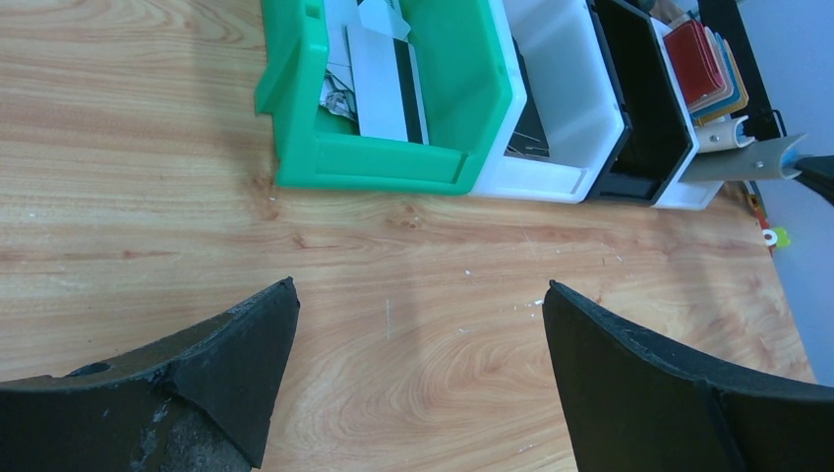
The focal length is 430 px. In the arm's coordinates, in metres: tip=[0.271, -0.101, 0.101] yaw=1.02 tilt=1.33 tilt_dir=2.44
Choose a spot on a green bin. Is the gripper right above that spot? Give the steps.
Green bin: pixel (331, 157)
Going straight down, the gripper lands at: (324, 330)
Gap right in the image ~ -0.021 m
Gap up in the image ~ 0.075 m
Image right, in the arm's axes = (cos(yaw), sin(yaw)) = (cos(1.02), sin(1.02)) = (0.523, 0.852)
Image up, in the arm's axes = (-sin(yaw), cos(yaw)) = (-0.852, 0.523)
Move = gap right * image right + gap up * image up = -0.021 * (0.523, 0.852) + 0.075 * (-0.852, 0.523) = (-0.075, 0.021) m
Goal = tip + move = (0.271, -0.101) + (-0.075, 0.021) = (0.196, -0.080) m
Length of the move = sqrt((-0.075)**2 + 0.021**2) = 0.078 m
Lined up (within 0.02 m)? 0.078 >= 0.02, so no
